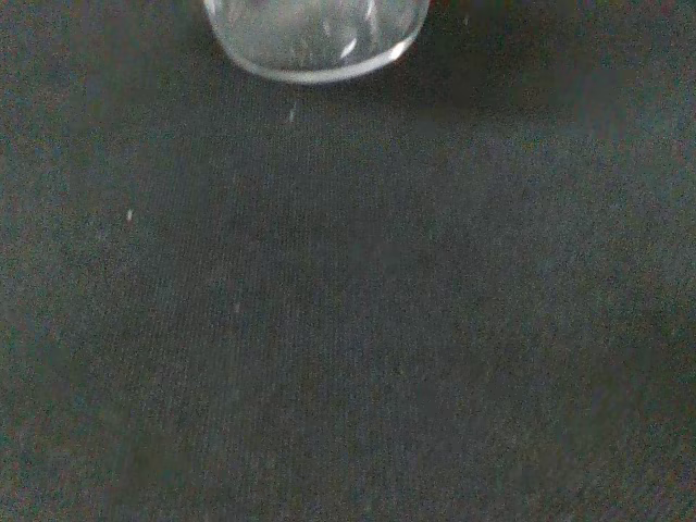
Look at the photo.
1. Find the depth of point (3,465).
approx. 10.3 cm
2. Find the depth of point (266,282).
approx. 12.1 cm
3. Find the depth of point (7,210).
approx. 13.8 cm
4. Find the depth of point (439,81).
approx. 15.2 cm
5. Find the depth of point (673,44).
approx. 15.4 cm
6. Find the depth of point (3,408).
approx. 11.0 cm
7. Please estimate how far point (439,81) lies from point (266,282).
approx. 6.5 cm
